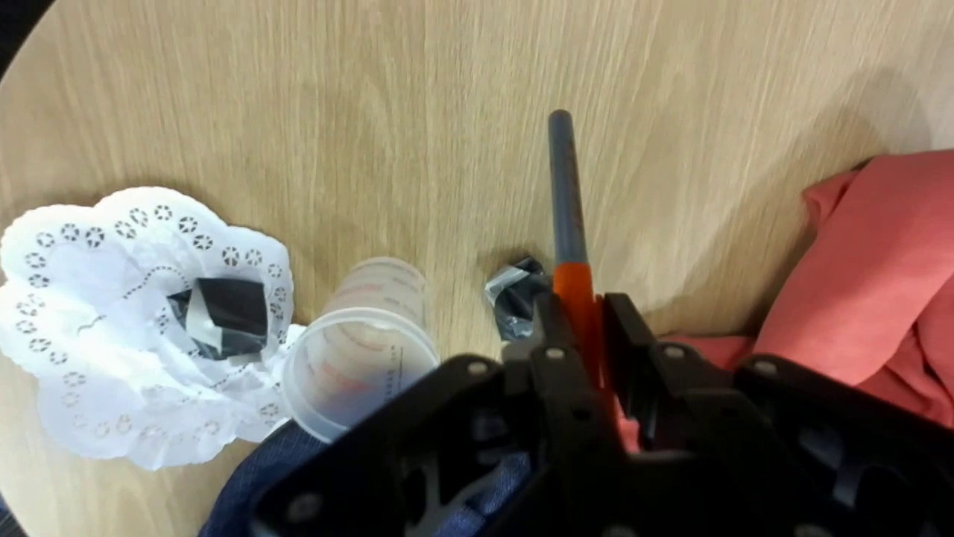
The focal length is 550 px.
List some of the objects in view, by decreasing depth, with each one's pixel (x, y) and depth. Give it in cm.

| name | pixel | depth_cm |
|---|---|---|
| dark blue cloth | [290, 447] | 43.8 |
| black wrapped candy | [511, 292] | 39.8 |
| white paper doily | [85, 310] | 38.5 |
| clear plastic cup | [370, 341] | 37.6 |
| black wrapped candy | [225, 318] | 36.4 |
| red cloth | [869, 306] | 34.8 |

